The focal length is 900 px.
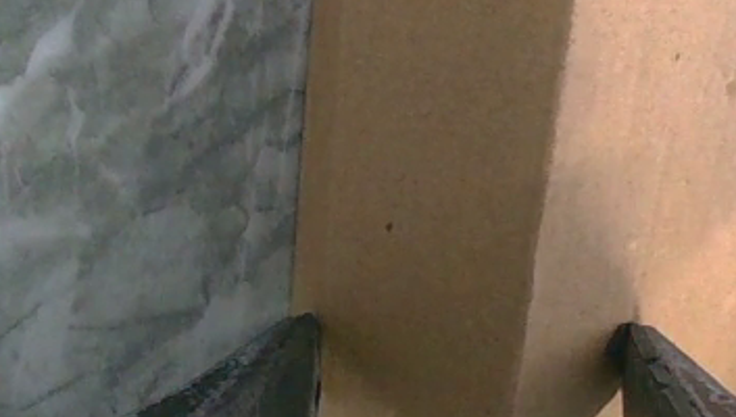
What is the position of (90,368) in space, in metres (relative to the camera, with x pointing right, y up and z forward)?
(-0.040, -0.024, 0.141)

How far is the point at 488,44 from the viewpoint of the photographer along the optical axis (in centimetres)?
11.8

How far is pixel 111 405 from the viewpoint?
0.14 m

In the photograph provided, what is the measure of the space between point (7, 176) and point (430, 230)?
5.6 cm

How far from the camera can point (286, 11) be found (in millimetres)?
143

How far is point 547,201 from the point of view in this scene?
11.6 cm

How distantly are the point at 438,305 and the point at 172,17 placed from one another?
0.06m

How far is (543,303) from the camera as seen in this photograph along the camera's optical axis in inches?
4.82

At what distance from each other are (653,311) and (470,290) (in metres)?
0.03

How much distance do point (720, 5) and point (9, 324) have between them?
0.362 feet

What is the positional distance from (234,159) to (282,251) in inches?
0.76

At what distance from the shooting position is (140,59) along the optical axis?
13.1cm

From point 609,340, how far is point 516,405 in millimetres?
20

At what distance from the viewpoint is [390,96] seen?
0.13 metres

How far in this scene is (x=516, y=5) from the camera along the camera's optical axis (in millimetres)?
114

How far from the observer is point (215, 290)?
0.15 metres

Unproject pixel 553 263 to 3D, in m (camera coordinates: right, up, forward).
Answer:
(0.026, -0.008, 0.121)

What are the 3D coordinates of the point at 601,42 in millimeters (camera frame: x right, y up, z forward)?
(30, 21, 113)
